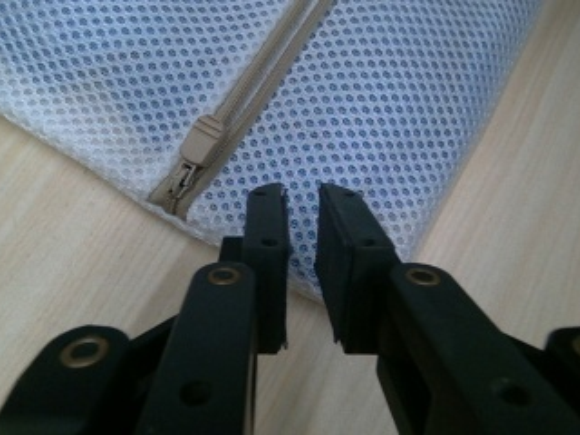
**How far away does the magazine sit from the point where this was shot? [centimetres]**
Not found

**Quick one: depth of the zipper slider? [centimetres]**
Around 12.9 centimeters

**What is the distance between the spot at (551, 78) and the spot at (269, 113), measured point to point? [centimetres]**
Around 12.8 centimeters

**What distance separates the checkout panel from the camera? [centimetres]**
Can't see any checkout panel

